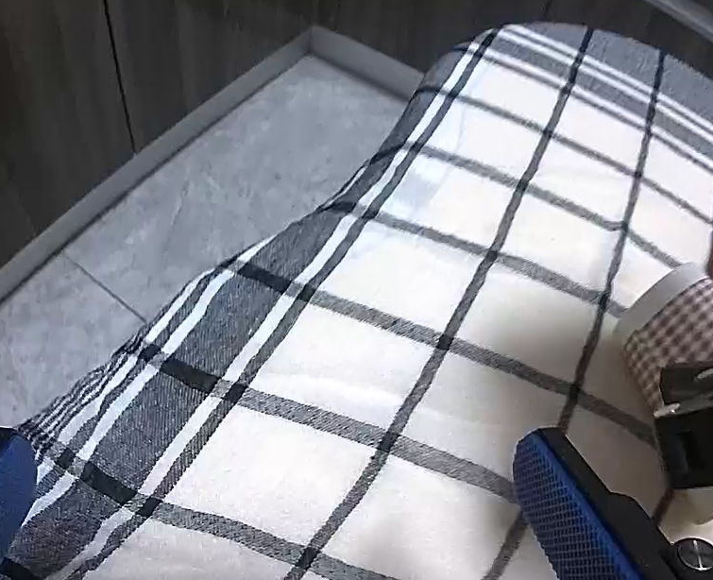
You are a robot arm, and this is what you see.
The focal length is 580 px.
Give me the range from the camera to pixel (463, 451). (Unit: centimetres) 21.6
Where along the depth axis is pixel (284, 238), counting from the camera (centimetres)? 25.6
At what distance from the camera does pixel (699, 232) appear (centimetres)? 30.4
